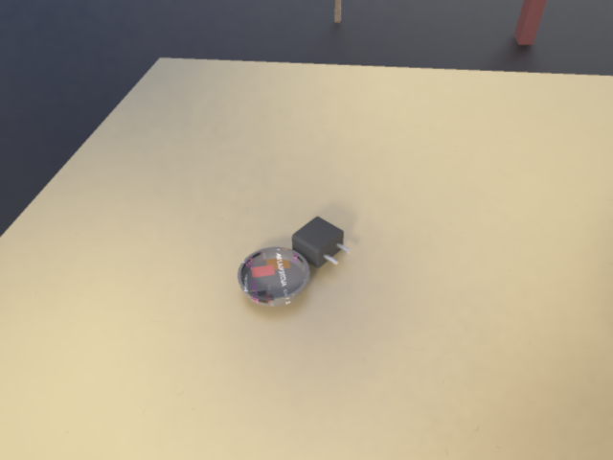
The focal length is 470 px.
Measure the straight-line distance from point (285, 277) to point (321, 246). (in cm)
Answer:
about 4.3 centimeters
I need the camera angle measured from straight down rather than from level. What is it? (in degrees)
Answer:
about 47 degrees
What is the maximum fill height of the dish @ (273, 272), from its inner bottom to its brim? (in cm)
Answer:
about 1.1 centimeters
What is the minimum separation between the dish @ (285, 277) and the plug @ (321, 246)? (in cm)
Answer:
about 0.5 centimeters
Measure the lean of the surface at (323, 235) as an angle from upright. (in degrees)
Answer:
about 90 degrees
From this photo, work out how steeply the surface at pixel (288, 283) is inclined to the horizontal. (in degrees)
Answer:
about 0 degrees
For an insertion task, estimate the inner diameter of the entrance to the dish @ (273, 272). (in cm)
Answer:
about 5.9 centimeters
